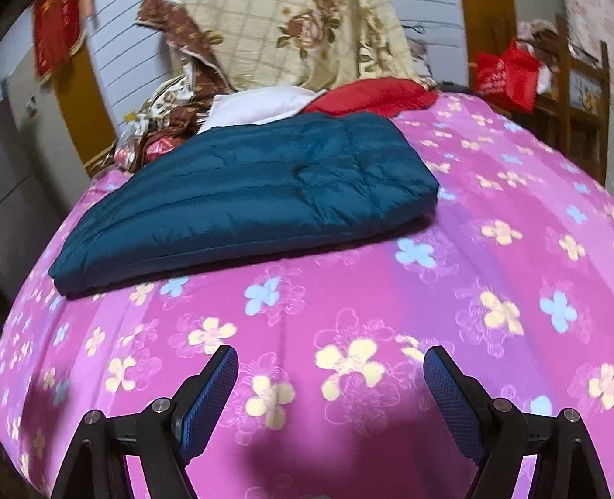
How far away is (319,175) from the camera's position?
257 mm

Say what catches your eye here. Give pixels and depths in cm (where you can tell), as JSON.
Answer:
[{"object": "cream rose-print quilt", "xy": [298, 25]}, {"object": "red bag", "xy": [507, 77]}, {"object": "sheet", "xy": [498, 239], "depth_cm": 21.7}]

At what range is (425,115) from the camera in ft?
1.87

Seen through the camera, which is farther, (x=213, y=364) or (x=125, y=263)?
(x=125, y=263)

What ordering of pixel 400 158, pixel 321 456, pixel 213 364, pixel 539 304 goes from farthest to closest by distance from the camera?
1. pixel 400 158
2. pixel 539 304
3. pixel 321 456
4. pixel 213 364

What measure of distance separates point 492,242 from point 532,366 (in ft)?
0.43

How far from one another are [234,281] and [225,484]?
0.18 meters

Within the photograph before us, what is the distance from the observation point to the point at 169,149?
2.824 feet

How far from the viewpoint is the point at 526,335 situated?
13.9 cm

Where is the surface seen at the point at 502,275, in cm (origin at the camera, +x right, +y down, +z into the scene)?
(16.6, 1.8, 18.4)

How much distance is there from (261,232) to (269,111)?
22.75 inches

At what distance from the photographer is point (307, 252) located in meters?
0.26

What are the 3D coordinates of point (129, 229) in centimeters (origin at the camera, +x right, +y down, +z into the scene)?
(-20.2, -2.8, 25.7)

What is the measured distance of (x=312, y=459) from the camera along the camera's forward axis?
120 mm

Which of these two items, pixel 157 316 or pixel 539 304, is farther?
pixel 157 316

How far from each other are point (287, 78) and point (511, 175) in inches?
35.50

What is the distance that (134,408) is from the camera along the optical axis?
0.16 m

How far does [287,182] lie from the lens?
0.26 m
